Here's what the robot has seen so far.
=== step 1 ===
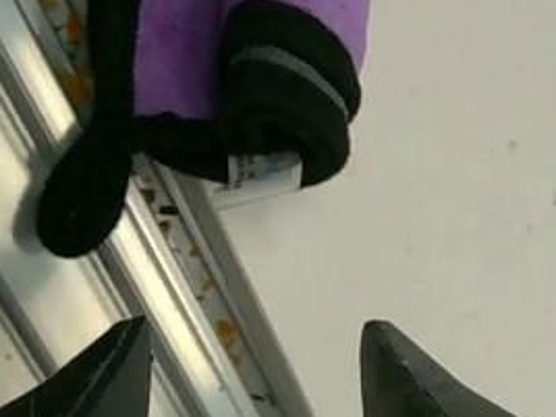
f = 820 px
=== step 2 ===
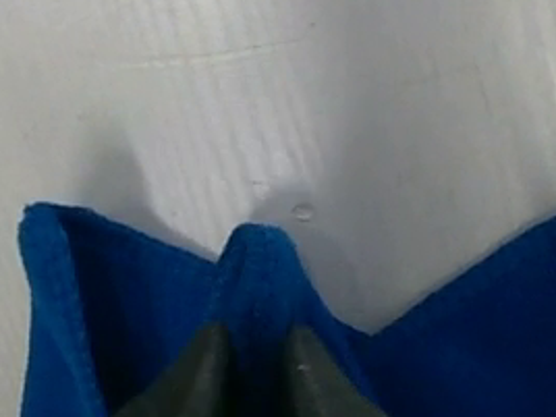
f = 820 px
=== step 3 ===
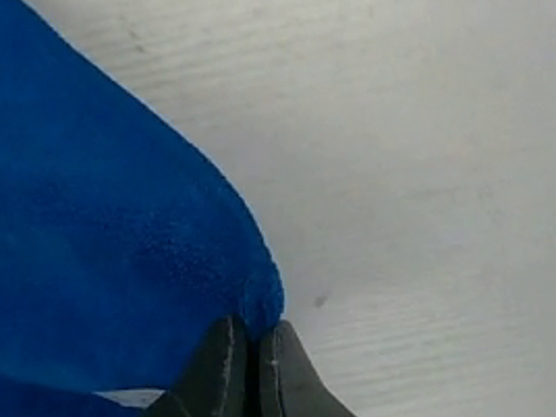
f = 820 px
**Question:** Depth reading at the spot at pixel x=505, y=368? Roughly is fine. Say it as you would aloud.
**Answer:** twenty-six centimetres

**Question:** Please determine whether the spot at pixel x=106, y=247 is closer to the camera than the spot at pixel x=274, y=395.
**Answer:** nope

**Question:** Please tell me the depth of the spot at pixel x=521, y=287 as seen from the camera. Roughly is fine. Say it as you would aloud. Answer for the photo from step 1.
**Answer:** thirty-one centimetres

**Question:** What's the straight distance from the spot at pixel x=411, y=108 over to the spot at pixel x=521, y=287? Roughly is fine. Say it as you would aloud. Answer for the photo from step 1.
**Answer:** eight centimetres

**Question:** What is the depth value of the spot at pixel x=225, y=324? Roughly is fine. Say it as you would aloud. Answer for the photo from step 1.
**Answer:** twenty-five centimetres

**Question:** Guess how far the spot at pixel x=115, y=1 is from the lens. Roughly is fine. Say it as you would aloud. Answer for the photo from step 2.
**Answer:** sixteen centimetres

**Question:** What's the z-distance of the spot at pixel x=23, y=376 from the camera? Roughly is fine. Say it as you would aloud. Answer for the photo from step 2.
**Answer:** eighteen centimetres

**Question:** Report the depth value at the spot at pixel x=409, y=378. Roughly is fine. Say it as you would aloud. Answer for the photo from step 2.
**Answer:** sixteen centimetres

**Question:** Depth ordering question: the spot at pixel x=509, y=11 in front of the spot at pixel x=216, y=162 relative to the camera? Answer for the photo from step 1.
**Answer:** nope

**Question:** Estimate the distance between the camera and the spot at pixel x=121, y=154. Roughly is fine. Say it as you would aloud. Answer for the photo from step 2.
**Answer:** seventeen centimetres

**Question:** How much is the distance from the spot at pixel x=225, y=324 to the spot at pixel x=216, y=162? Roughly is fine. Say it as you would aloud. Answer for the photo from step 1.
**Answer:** six centimetres

